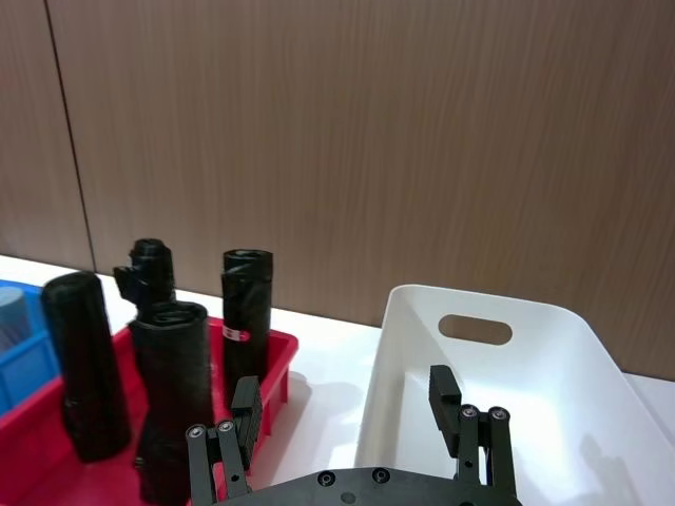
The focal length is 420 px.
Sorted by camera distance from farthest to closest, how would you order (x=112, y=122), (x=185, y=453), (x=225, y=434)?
(x=112, y=122) > (x=185, y=453) > (x=225, y=434)

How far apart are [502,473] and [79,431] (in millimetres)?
341

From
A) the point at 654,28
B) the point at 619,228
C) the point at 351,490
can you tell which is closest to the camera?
the point at 351,490

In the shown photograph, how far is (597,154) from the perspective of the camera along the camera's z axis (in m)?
0.441

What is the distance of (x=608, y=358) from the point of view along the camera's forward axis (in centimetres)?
35.0

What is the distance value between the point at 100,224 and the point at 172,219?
12.8 centimetres

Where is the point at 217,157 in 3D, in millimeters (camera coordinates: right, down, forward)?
(-155, -127, 549)

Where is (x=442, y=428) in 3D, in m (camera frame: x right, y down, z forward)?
(0.037, 0.061, 0.143)

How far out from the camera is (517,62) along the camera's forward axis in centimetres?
43.0

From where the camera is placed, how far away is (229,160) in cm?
54.6

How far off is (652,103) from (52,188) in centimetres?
78.2

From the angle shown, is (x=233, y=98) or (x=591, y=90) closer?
(x=591, y=90)

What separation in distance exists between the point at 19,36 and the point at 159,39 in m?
0.205

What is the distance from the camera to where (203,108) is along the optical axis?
53.0cm

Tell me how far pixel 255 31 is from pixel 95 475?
477 mm

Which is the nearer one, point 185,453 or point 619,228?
point 185,453

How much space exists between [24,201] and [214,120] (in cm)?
36.8

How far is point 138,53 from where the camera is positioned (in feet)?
1.718

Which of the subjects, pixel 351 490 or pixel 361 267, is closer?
pixel 351 490

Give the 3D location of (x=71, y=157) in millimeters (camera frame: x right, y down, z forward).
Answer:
(-385, -141, 601)

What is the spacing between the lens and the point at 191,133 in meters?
0.546

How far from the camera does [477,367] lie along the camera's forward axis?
0.462 metres

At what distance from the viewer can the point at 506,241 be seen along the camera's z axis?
1.635 feet
